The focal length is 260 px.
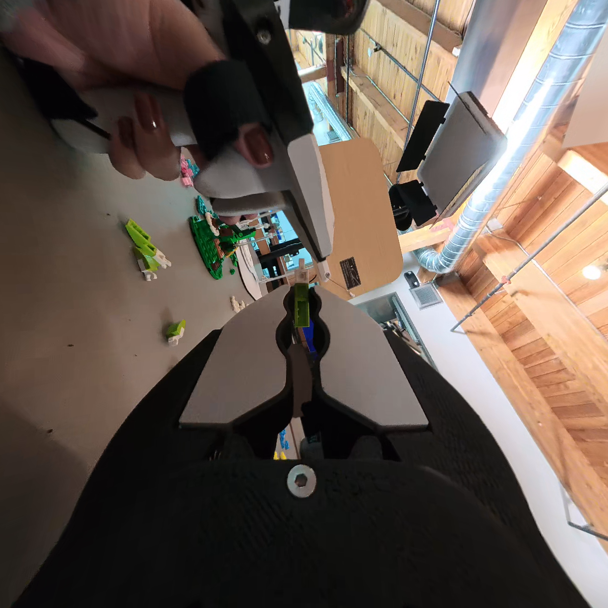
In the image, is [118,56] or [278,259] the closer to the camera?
[118,56]

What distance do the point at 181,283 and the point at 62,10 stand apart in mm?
152

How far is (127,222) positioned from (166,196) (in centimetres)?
10.4

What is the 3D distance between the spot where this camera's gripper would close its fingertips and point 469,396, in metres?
4.270

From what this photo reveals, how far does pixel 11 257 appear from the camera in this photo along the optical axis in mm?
88

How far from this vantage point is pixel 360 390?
0.072 m

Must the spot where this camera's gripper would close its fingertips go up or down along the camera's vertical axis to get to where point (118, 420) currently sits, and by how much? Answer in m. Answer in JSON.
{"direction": "down", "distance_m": 0.058}

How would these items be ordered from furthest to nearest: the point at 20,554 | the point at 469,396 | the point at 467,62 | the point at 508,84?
the point at 469,396 → the point at 508,84 → the point at 467,62 → the point at 20,554

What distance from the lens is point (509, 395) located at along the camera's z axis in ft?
11.177

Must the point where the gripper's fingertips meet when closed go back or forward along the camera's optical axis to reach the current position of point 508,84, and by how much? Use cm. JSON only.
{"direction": "forward", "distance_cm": 185.2}

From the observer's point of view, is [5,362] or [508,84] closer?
[5,362]

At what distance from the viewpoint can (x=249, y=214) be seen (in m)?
0.171

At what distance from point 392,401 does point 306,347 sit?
1.798 m

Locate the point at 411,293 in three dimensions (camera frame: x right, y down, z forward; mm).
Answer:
(1814, -179, 4305)

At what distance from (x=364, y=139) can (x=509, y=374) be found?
419.8 cm

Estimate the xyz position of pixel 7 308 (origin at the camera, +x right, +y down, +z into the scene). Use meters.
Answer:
(-0.095, 0.001, 0.082)

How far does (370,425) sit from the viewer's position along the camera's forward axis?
6.4cm

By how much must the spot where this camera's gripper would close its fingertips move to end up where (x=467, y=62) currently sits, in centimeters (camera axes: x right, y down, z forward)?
(119.5, -175.0, 171.5)

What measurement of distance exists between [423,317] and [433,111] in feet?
12.560

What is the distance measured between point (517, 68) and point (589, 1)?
0.686 meters

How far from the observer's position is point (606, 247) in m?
2.174

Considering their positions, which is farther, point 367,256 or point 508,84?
point 508,84

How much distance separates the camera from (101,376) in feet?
0.356

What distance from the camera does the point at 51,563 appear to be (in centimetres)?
4.3

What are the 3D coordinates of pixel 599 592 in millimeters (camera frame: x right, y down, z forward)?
(2977, 2907, 2569)

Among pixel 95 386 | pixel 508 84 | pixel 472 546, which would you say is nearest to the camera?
pixel 472 546

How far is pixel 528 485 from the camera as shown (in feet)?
9.878
